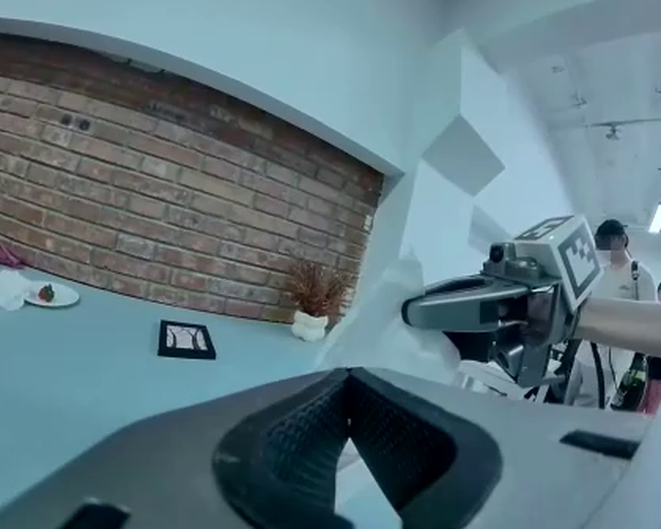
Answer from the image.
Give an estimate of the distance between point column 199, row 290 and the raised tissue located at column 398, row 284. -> ~27.0 in.
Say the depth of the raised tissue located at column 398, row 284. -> ~7.4 in.
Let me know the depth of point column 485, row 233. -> ~55.0 in.
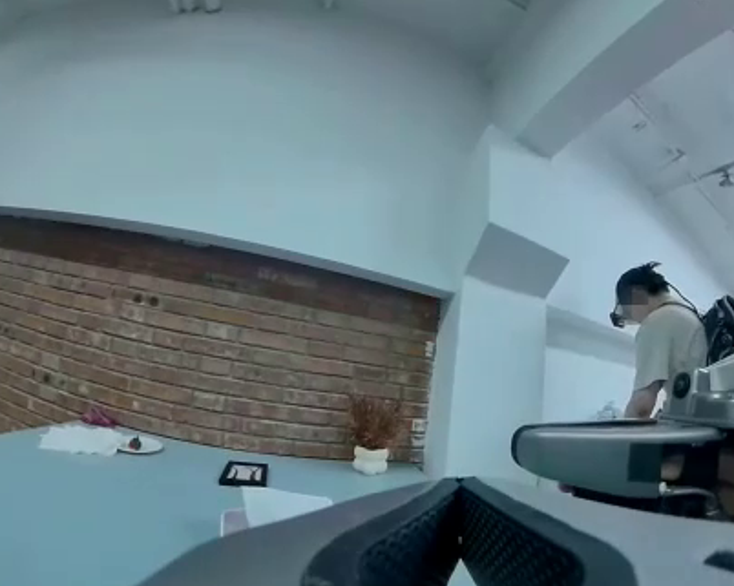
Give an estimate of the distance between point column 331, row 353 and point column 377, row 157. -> ~31.2 in.
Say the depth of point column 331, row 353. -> ~39.5 in.
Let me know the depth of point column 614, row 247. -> ~52.1 in.
